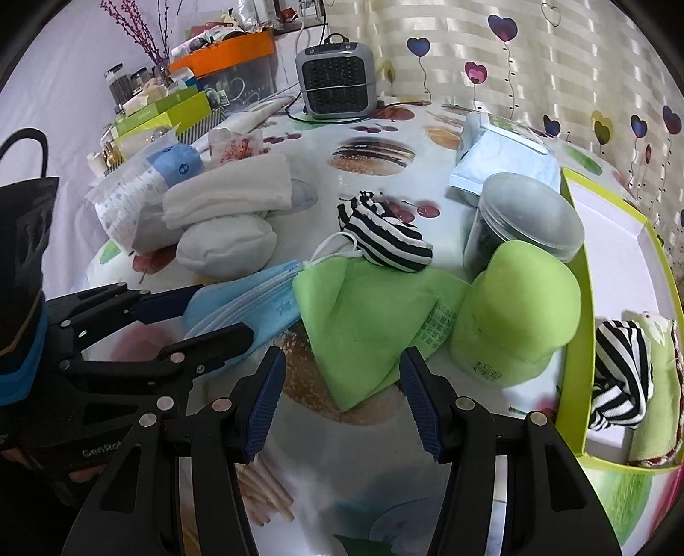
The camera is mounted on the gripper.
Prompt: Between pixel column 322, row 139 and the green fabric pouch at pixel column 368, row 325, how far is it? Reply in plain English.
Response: Somewhere around 28.4 cm.

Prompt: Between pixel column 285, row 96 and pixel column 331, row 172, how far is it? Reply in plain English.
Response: Somewhere around 51.7 cm.

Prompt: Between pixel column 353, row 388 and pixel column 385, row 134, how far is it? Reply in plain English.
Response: Somewhere around 31.8 cm.

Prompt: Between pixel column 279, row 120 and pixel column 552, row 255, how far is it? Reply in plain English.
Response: Somewhere around 47.3 cm.

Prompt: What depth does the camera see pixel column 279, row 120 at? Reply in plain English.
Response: Maybe 40.5 cm.

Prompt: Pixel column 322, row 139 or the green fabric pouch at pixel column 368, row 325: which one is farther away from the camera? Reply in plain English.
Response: My answer is pixel column 322, row 139.

